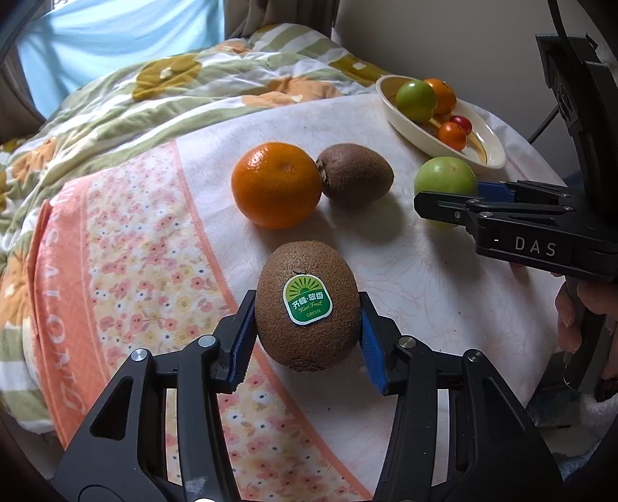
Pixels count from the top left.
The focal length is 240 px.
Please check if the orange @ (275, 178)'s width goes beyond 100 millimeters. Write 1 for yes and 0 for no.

0

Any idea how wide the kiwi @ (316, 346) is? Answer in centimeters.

A grasp on the kiwi @ (316, 346) requires a jaw opening of about 4.5 centimeters.

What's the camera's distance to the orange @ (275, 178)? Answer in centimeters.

The camera sees the orange @ (275, 178) at a depth of 12.9 centimeters.

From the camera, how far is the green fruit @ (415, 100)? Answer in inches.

The range from the camera to the green fruit @ (415, 100) is 8.7 inches.

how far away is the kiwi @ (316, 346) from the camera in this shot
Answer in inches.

The distance from the camera to the kiwi @ (316, 346) is 3.3 inches.

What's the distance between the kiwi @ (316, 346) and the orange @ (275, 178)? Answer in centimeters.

The real-world distance between the kiwi @ (316, 346) and the orange @ (275, 178) is approximately 8.9 centimeters.

